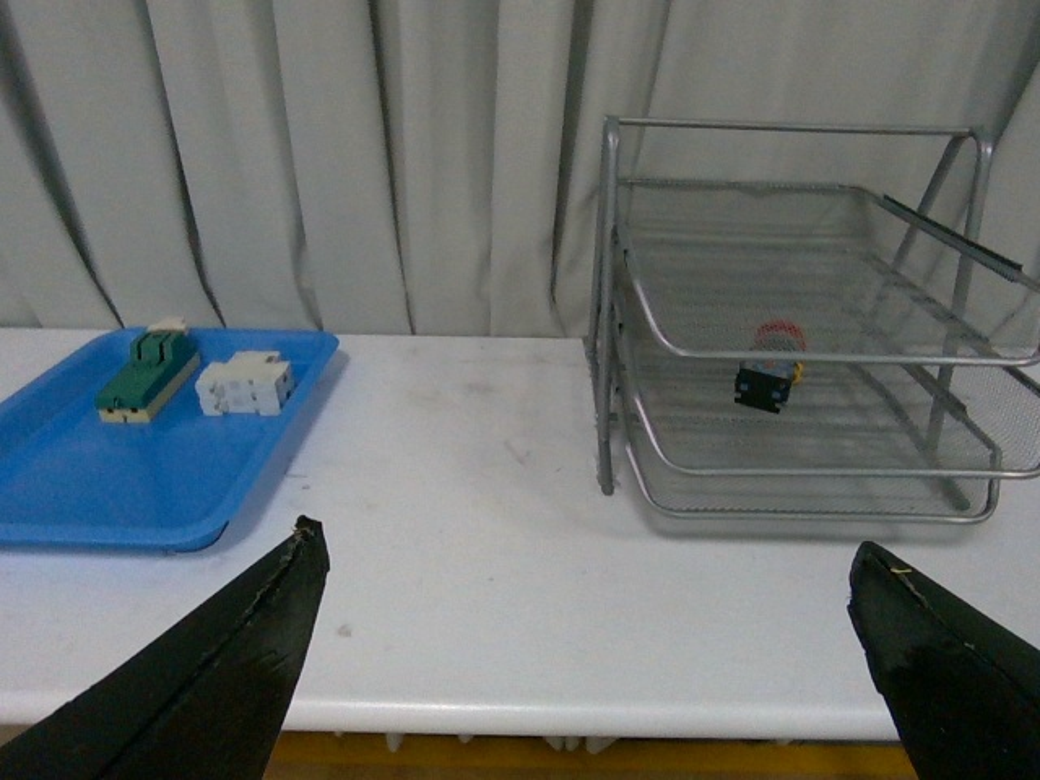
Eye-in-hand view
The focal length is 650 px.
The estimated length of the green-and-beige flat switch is 11.8 centimetres.
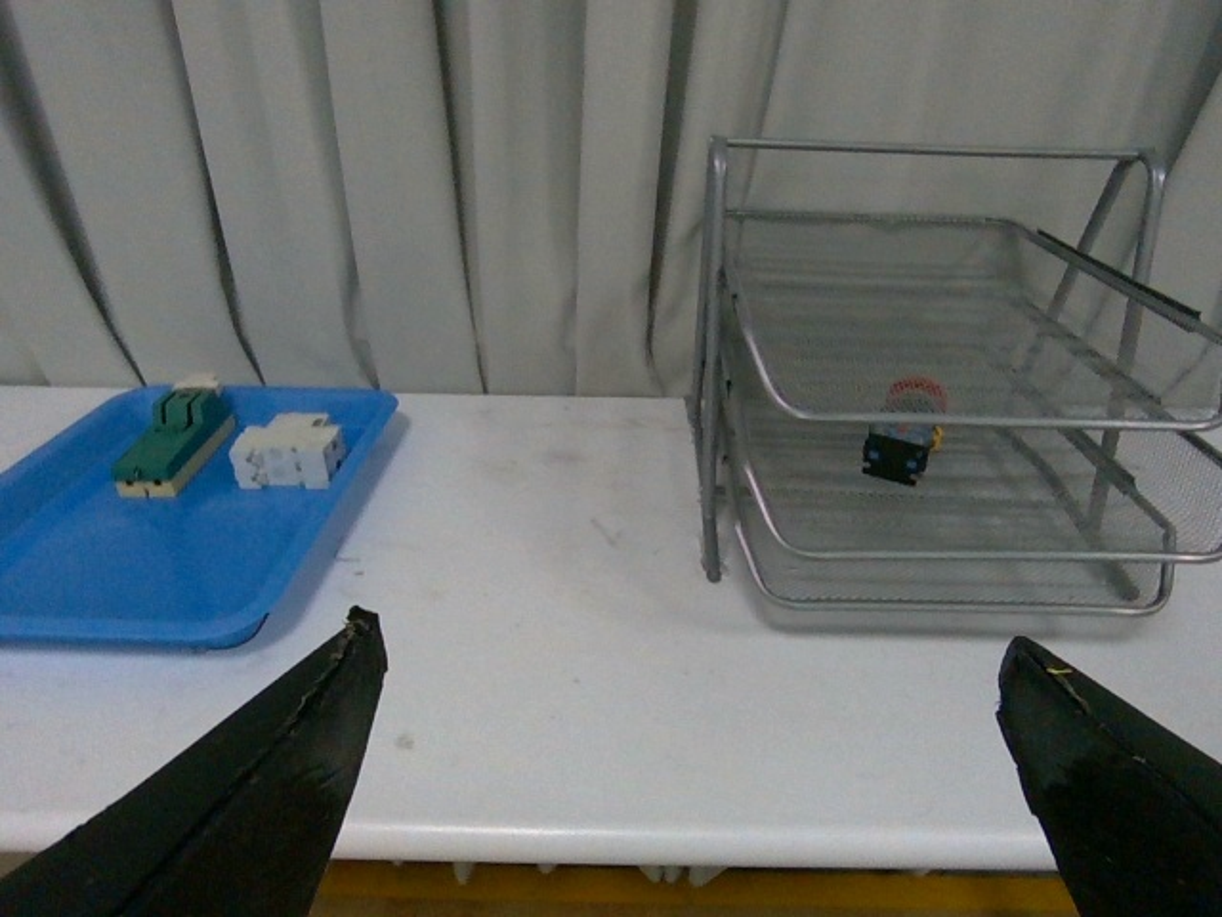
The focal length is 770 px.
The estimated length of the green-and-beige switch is 12.0 centimetres.
